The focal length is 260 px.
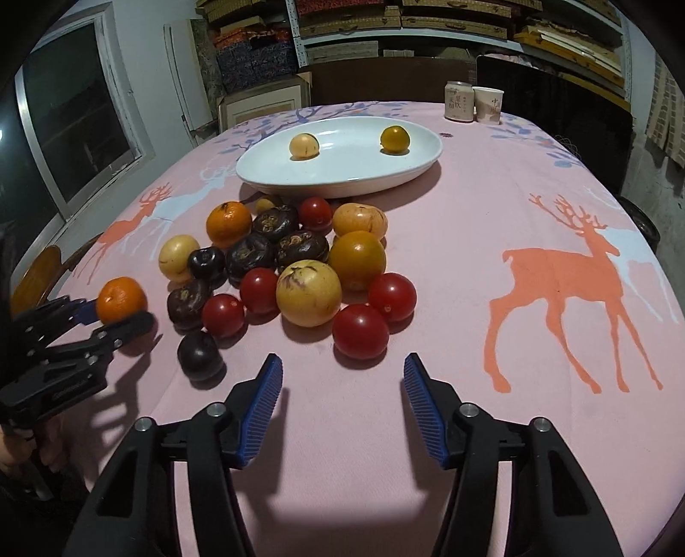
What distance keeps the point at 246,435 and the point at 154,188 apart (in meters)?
0.512

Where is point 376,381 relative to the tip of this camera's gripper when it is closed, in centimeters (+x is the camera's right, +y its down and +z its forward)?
(1.6, 1.2, 0.7)

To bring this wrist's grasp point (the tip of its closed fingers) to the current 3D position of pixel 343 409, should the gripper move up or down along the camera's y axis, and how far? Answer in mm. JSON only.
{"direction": "down", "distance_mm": 25}

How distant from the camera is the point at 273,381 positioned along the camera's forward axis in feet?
0.343

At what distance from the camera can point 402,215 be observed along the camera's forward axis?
228mm

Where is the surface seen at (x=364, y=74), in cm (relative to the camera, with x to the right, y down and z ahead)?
(10.6, -112.1, 101.5)

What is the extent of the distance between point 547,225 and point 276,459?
29.4 cm

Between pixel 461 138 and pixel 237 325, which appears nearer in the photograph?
pixel 237 325

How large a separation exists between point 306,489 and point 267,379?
63mm

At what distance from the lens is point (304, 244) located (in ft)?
0.609

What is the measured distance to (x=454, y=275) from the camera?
0.579 ft

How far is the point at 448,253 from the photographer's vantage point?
19.1 centimetres

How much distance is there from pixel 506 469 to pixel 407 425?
0.060 m

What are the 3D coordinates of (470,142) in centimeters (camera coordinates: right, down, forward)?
(20.8, -24.8, 34.9)

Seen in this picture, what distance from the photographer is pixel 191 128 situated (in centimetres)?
118.9

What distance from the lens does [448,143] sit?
34.4 cm

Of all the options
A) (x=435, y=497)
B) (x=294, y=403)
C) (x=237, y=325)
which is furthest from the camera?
(x=237, y=325)

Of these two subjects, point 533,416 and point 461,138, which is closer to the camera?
point 533,416

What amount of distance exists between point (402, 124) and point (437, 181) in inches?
5.72

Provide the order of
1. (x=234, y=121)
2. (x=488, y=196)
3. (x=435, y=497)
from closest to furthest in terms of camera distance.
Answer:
(x=435, y=497) → (x=488, y=196) → (x=234, y=121)

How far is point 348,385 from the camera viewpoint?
0.448ft

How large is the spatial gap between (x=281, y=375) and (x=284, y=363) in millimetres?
30

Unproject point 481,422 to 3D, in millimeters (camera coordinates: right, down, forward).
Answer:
(42, 40, 66)

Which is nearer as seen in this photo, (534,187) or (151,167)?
(534,187)

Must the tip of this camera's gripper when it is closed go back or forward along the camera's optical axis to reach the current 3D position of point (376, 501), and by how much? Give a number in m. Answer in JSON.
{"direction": "back", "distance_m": 0.035}

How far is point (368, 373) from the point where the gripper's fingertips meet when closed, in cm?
1.8

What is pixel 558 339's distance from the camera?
0.129 m
